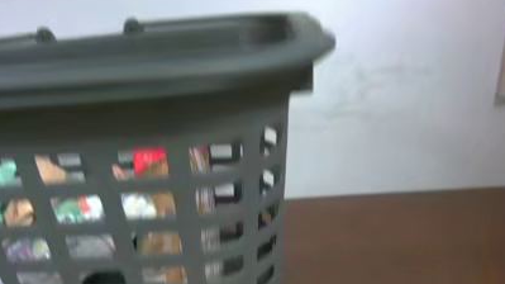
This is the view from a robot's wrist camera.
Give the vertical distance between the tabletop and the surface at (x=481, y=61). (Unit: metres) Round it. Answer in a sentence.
It's 0.19 m up.

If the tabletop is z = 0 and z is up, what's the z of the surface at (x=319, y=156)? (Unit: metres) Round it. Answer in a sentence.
It's 0.07 m up.

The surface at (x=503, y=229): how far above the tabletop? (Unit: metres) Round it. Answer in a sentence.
It's 0.00 m up.

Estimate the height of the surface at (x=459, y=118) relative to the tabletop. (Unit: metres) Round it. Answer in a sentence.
It's 0.11 m up.

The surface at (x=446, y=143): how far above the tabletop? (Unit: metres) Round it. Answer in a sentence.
It's 0.08 m up.

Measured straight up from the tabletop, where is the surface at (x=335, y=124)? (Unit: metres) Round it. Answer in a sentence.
It's 0.12 m up.

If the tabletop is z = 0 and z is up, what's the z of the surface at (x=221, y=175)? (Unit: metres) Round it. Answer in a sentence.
Its height is 0.23 m.

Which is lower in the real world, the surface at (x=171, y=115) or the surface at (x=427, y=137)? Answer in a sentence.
It's the surface at (x=427, y=137).

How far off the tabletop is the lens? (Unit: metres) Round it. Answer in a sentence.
The camera is at 0.30 m.

